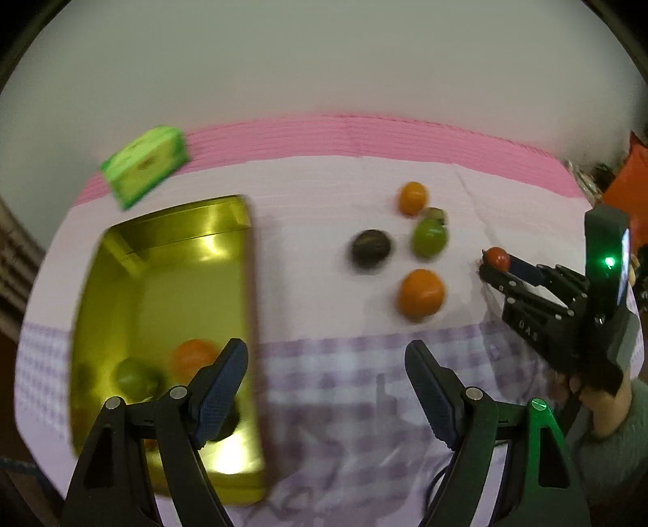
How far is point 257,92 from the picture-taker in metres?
0.335

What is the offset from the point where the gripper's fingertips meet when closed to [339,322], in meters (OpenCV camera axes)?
(0.013, 0.004, 0.065)

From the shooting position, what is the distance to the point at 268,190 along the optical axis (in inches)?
10.87

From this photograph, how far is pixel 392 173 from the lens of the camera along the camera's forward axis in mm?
298

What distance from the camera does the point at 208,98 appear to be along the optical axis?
1.069 ft

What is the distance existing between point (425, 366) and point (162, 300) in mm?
223

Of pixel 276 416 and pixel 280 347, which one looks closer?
pixel 276 416

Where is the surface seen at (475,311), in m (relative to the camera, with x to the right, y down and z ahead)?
(0.141, 0.036, 0.200)

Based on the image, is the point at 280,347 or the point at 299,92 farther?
the point at 299,92

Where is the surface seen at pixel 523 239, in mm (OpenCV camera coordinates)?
(262, -45, 250)

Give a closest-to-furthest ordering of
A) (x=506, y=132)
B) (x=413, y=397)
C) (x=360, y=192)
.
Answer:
(x=413, y=397) < (x=360, y=192) < (x=506, y=132)

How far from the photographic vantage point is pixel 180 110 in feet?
1.084

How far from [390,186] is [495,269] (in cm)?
15.9

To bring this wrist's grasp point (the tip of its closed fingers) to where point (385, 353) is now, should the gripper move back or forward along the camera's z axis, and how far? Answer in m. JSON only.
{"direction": "forward", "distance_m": 0.052}

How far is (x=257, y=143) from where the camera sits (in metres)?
0.334

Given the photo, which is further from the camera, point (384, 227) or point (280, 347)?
point (384, 227)

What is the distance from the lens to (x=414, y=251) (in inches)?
9.04

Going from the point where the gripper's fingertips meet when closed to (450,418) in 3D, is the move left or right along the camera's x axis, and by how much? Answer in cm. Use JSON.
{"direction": "right", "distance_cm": 4.1}

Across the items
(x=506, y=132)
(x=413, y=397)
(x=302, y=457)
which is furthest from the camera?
(x=506, y=132)

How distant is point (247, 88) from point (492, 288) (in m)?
0.466

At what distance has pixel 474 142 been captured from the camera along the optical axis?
373 millimetres

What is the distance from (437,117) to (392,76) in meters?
0.129

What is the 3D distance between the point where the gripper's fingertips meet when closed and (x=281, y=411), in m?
0.077

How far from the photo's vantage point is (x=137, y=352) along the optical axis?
17.2 centimetres

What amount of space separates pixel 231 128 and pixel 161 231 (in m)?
0.264

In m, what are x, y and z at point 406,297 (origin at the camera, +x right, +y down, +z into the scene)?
(0.063, 0.018, 0.185)

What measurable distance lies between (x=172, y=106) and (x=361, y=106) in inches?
13.88
